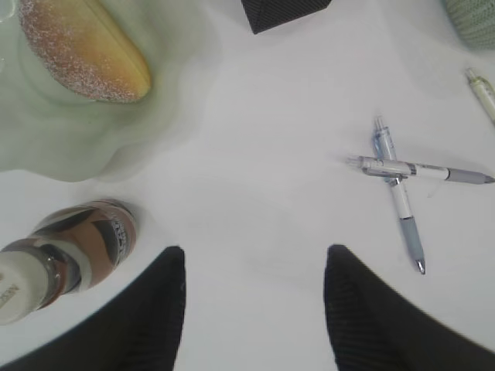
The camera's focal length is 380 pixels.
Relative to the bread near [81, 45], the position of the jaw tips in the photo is lower.
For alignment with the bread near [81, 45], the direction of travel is left.
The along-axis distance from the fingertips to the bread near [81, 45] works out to 179 millimeters.
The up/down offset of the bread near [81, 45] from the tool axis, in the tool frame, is 59 millimeters up.
